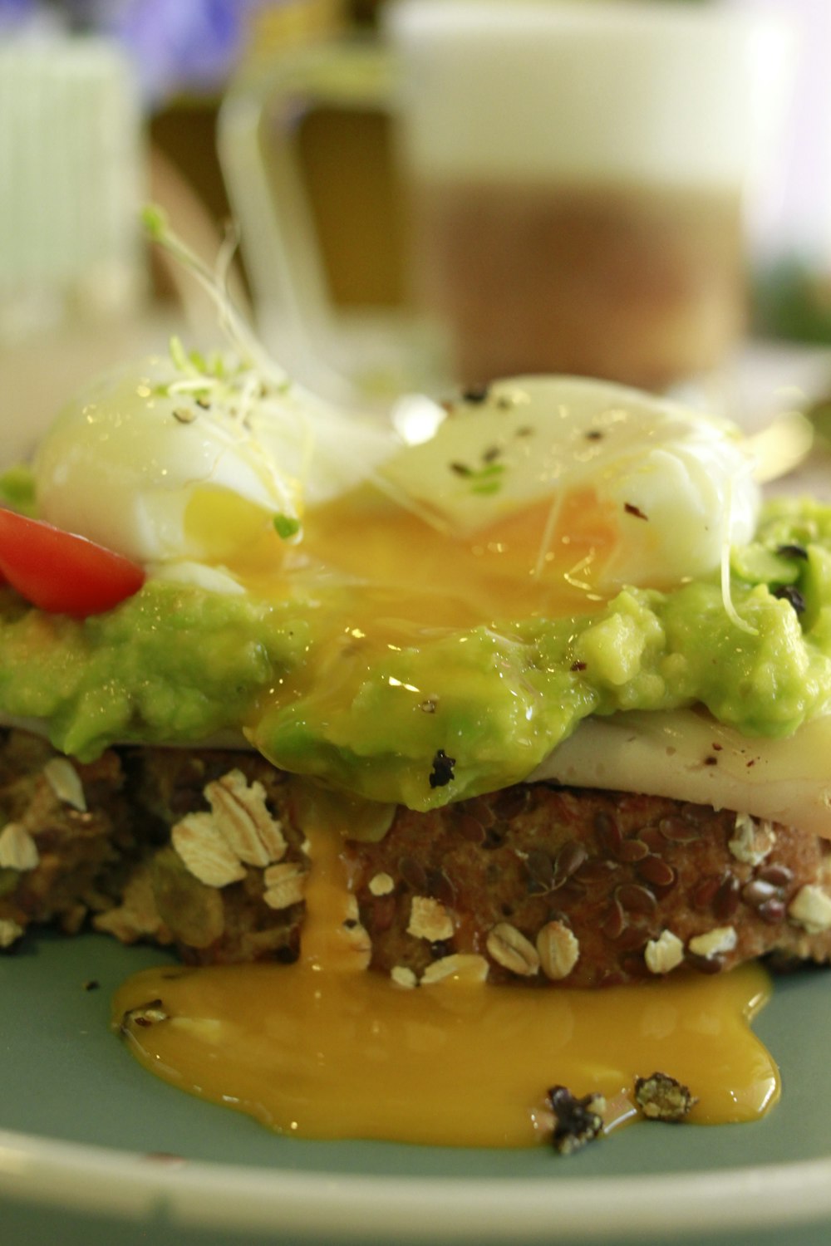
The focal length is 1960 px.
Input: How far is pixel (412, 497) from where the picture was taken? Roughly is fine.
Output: 25cm
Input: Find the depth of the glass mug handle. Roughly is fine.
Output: 45cm
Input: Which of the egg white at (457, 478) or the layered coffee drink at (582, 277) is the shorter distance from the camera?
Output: the egg white
